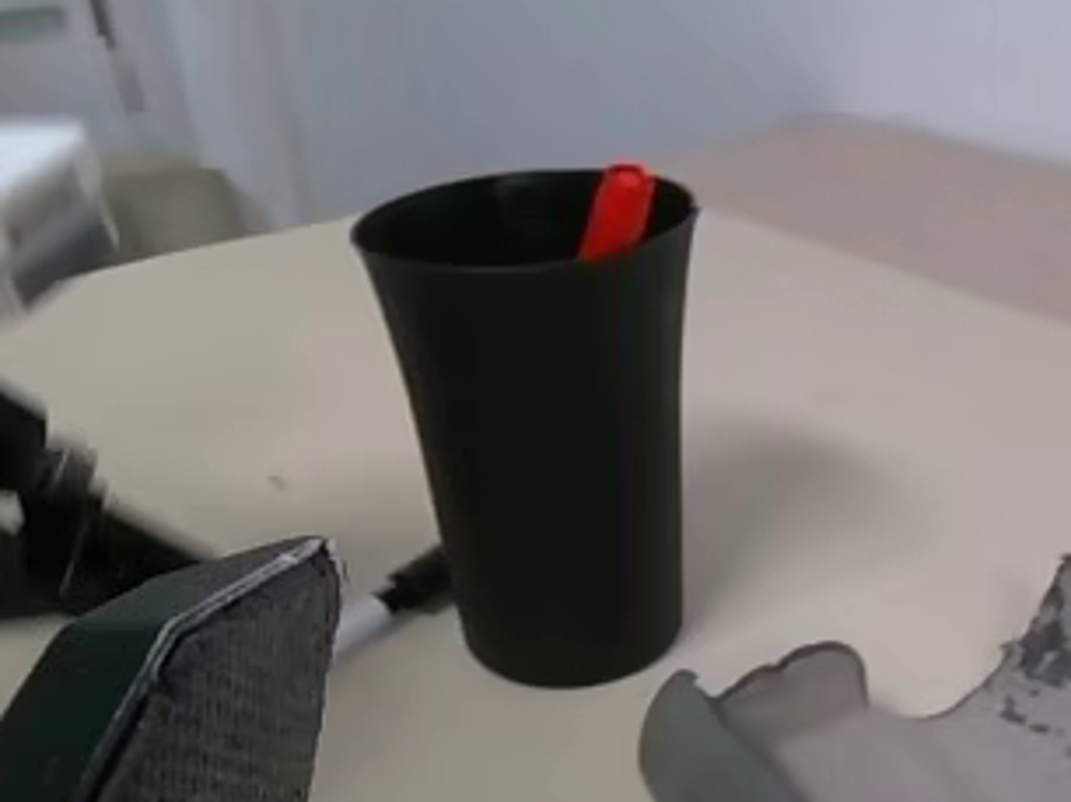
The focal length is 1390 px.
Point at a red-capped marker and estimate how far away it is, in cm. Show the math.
Location: (628, 190)
Edge pixels: (608, 254), (634, 166)
Size in pixels = √((634 - 608)² + (254 - 166)²) = 92 px
Actual size ≈ 1.9 cm
Distance = focal length × actual size / size in pixels = 1390 × 1.9 / 92 = 28.7 cm
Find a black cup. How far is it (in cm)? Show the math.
Location: (575, 583)
Edge pixels: (525, 176), (525, 681)
Size in pixels = 681 - 176 = 505 px
Actual size ≈ 12.6 cm
Distance = focal length × actual size / size in pixels = 1390 × 12.6 / 505 = 34.7 cm
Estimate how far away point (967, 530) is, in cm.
39.4
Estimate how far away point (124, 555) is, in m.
0.315
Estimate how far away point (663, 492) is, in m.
0.322
